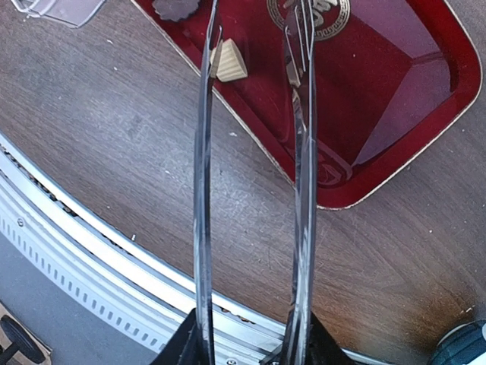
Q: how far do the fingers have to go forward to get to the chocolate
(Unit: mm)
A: Counting only the direction the gripper points, the chocolate is ahead of the jaw tips by 96mm.
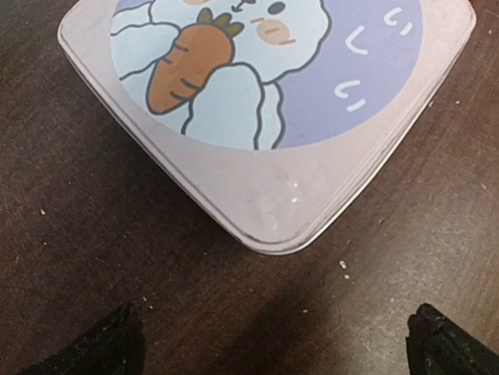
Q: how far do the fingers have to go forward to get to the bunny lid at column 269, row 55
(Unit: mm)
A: Counting only the direction the gripper points, the bunny lid is ahead of the jaw tips by 79mm.
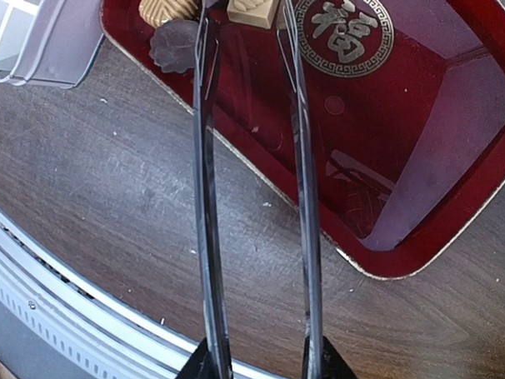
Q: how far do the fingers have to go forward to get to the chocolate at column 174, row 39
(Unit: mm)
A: Counting only the direction the gripper points, the chocolate at column 174, row 39 is ahead of the jaw tips by 77mm.
